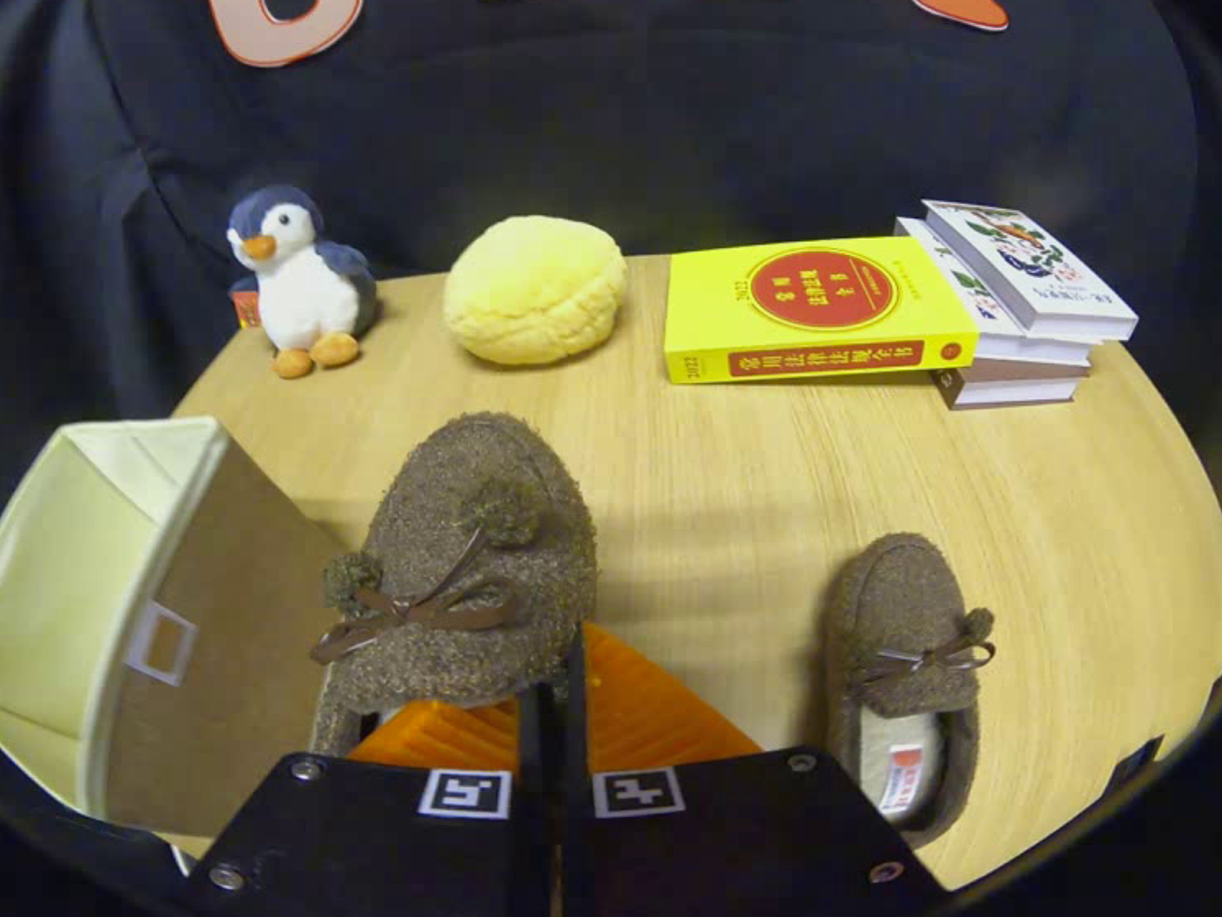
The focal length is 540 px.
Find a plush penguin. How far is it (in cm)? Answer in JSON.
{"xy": [294, 275], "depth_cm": 50.4}
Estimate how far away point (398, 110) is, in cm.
59.3
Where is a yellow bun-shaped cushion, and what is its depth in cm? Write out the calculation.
Pixel: (536, 291)
Opposite edges: (444, 291), (624, 291)
Size in the image = 624 − 444 = 180 px
True size ≈ 15.7 cm
Depth = focal length × true size / size in the image = 540 × 15.7 / 180 = 47.1 cm
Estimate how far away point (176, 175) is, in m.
0.693
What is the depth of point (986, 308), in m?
0.344
